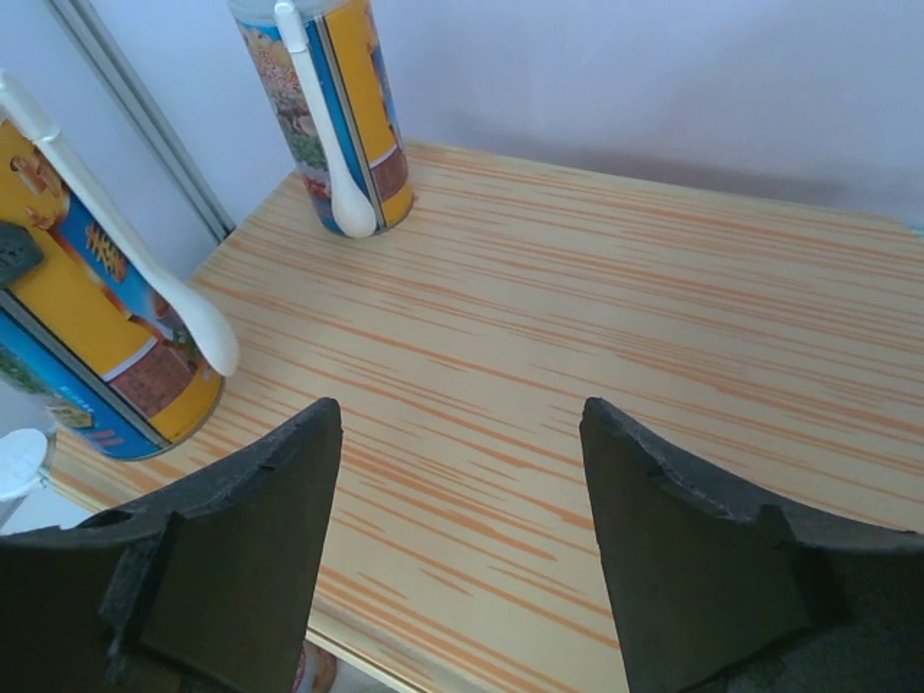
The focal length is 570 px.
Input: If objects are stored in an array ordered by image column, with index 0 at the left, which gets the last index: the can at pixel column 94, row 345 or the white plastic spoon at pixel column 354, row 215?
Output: The white plastic spoon.
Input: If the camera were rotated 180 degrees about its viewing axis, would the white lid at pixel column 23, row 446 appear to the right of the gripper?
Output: Yes.
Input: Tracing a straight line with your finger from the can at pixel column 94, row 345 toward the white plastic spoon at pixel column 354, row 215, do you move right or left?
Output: Right.
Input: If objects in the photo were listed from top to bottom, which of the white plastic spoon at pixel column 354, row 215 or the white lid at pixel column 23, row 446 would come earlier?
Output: The white plastic spoon.
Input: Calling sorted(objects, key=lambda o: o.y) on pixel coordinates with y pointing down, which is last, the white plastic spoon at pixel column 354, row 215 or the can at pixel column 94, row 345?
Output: The can.
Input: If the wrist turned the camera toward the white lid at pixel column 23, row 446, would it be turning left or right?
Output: Left.
